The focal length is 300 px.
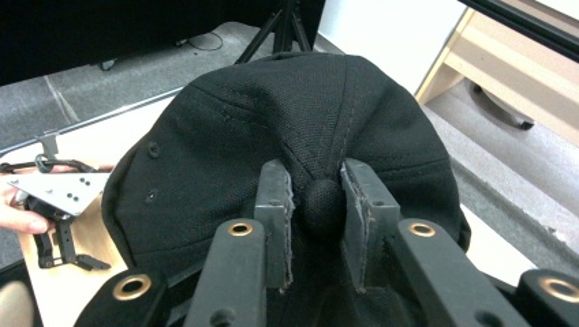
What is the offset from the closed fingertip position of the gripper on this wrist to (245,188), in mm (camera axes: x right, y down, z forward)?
(-27, 4, 13)

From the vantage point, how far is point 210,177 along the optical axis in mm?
138

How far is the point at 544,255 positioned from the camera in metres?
1.19

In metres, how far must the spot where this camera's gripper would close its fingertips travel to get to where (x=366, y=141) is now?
0.04

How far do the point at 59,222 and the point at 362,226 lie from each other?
404mm

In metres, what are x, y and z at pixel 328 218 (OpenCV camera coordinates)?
(0.013, 0.019, 0.099)

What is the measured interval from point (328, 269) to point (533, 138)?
2.02 metres

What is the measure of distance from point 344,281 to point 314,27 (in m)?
1.53

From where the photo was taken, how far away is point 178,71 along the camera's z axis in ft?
5.12

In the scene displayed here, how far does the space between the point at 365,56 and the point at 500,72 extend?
2.170ft

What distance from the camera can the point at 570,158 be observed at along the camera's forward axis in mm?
1553

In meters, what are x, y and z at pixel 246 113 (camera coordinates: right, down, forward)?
(-0.019, -0.022, 0.133)

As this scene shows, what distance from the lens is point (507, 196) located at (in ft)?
4.38

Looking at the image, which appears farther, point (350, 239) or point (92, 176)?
point (92, 176)

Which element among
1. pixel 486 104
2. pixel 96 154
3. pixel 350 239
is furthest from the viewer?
pixel 486 104

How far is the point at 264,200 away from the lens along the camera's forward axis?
0.08 meters

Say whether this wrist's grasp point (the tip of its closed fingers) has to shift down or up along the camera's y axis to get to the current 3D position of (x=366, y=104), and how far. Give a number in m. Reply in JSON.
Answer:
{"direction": "up", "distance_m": 0.033}

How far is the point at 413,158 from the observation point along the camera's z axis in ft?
0.45

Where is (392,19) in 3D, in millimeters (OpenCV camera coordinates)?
(500, -694, 1425)

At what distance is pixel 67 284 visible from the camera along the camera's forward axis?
1.235 feet

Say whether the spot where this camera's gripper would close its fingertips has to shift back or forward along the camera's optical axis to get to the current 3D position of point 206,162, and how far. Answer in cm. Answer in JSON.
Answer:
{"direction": "forward", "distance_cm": 3.1}

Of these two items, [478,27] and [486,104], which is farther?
[486,104]

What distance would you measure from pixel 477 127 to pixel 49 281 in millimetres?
1841

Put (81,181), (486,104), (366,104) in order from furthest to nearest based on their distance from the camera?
(486,104) → (81,181) → (366,104)

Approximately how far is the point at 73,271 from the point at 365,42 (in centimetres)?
161.5

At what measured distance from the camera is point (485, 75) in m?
1.25

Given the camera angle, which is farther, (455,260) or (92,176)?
(92,176)
